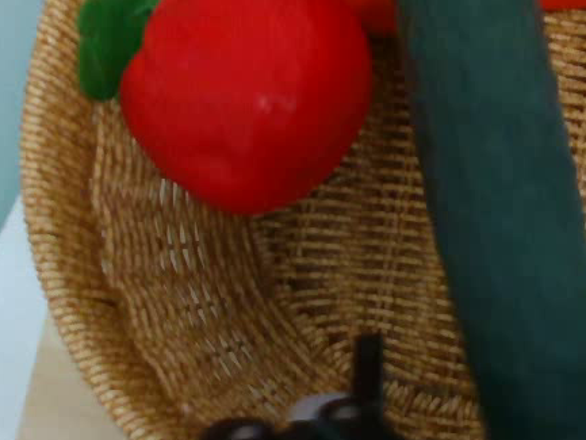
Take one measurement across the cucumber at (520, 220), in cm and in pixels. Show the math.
Actual size ≈ 3.4 cm
Opposite edges: (436, 240), (581, 206)
Size in pixels = √((581 − 436)² + (240 − 206)²) = 149 px
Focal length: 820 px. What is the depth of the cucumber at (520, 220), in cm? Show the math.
Depth = focal length × actual size ÷ size in pixels = 820 × 3.4 ÷ 149 = 18.7 cm
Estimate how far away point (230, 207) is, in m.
0.25
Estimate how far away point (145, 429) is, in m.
0.23
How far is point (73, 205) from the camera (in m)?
0.25
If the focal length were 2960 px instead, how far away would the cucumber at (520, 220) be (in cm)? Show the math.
Depth = focal length × actual size ÷ size in pixels = 2960 × 3.4 ÷ 149 = 67.5 cm
